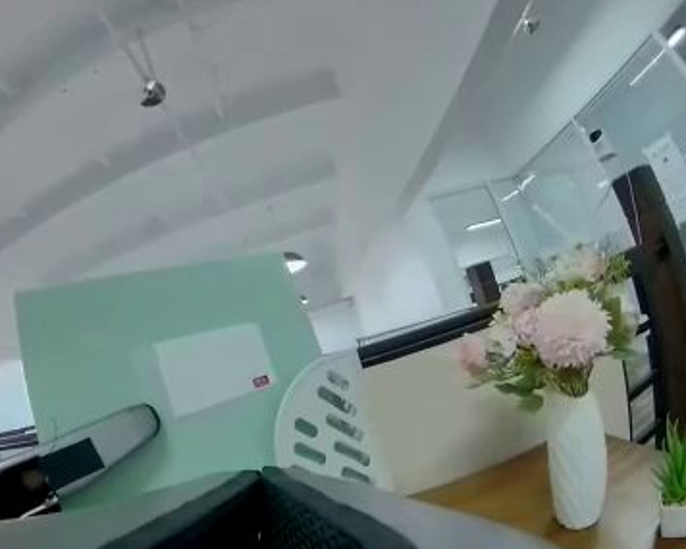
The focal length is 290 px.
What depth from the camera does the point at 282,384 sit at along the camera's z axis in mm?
225

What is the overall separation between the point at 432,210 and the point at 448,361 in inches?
118.32

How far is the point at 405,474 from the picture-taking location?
47.3 centimetres

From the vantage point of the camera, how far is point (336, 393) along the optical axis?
23.6cm

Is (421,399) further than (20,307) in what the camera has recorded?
Yes

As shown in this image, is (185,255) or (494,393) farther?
(185,255)

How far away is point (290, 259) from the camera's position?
380.5 cm

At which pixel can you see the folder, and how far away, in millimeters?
[168,368], 171 millimeters

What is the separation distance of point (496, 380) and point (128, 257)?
5158 millimetres

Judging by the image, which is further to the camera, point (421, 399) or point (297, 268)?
point (297, 268)

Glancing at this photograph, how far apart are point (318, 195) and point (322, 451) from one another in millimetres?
4831

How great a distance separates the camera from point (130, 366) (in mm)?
153

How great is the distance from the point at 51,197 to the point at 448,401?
13.578 feet

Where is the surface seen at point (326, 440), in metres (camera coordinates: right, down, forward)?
(-0.008, 0.132, 0.212)

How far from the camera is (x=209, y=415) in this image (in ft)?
0.58

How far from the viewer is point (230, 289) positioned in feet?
0.78

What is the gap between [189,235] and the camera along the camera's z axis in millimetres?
4308

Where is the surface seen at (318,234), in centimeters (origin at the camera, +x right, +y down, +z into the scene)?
(-45.3, -79.5, 576.9)
